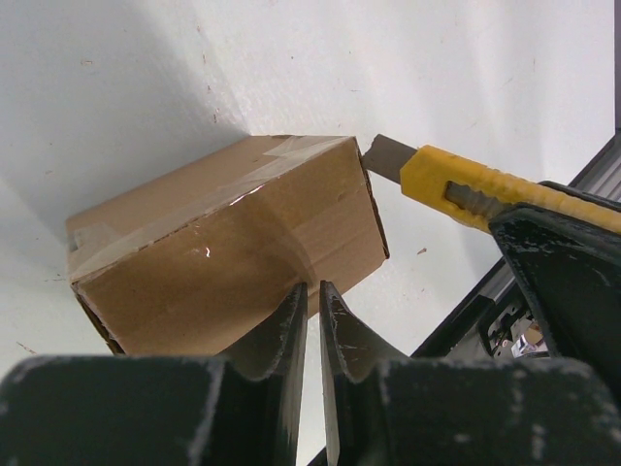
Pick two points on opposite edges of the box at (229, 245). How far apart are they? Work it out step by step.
Real size ≈ 10.9 cm
Edges: (83, 305), (370, 189)
Size in the image = √((370 - 83)² + (305 - 189)²) = 310 px
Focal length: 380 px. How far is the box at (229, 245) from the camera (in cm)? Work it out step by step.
Depth = focal length × real size / size in the image = 380 × 10.9 / 310 = 13.4 cm
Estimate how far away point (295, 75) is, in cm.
23.8
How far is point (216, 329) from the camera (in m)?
0.135
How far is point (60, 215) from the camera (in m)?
0.188
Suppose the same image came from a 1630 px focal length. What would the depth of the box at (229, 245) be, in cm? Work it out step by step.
Depth = focal length × real size / size in the image = 1630 × 10.9 / 310 = 57.3 cm
